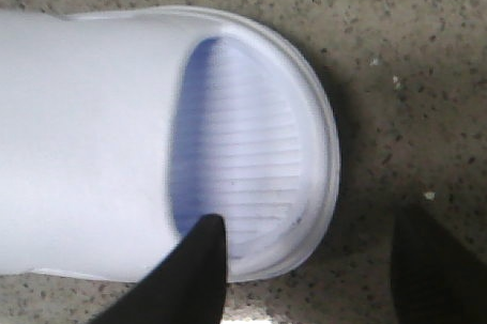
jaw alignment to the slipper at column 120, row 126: 6 centimetres left, then 1 centimetre up.
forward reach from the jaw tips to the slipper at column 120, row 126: 5 centimetres.
